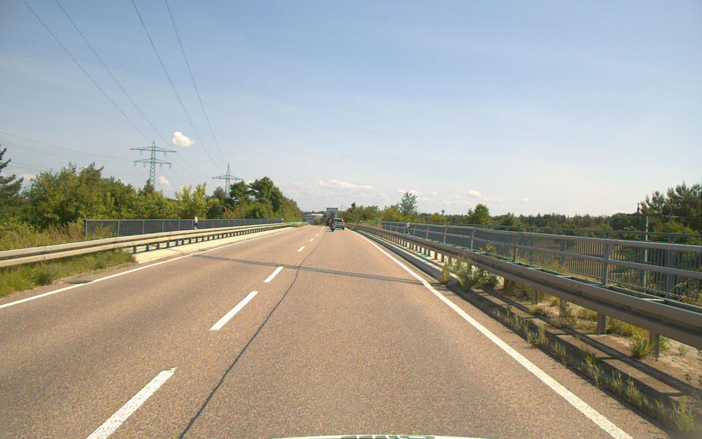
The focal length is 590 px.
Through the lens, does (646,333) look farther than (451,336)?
No

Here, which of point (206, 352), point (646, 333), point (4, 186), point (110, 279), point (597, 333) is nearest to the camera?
point (646, 333)

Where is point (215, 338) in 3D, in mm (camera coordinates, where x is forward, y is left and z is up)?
(7729, 1843, -1535)

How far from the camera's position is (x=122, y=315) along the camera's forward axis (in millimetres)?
9369

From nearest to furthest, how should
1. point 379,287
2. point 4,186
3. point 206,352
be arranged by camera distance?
1. point 206,352
2. point 379,287
3. point 4,186

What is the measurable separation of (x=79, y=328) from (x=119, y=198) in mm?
51499

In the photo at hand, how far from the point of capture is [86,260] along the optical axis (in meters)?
15.4

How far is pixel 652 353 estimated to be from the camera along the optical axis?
6.38 meters

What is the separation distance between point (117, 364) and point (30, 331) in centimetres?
260

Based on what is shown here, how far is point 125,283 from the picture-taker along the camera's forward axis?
13.7 m

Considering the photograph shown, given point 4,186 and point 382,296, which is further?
point 4,186

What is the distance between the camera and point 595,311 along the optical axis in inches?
286

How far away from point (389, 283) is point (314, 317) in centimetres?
517

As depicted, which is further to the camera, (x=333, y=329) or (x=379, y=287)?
(x=379, y=287)

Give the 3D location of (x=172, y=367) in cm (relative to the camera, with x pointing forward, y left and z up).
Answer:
(626, 195, -153)

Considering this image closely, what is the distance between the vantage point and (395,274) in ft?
53.7

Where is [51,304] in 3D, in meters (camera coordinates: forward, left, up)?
(10.46, 5.41, -1.50)

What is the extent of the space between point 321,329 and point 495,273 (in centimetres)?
487

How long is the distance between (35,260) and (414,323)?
8706mm

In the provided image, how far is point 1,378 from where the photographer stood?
19.0 feet

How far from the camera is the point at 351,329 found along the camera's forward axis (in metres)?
8.43

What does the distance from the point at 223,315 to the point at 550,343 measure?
5021mm

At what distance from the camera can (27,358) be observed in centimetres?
648
